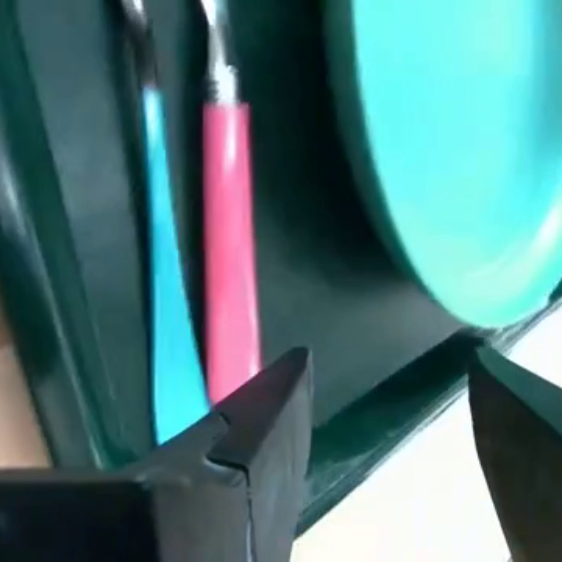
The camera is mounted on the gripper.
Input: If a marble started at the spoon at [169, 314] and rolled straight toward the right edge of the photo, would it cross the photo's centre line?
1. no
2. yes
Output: 2
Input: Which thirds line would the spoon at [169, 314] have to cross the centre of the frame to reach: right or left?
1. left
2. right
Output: 2
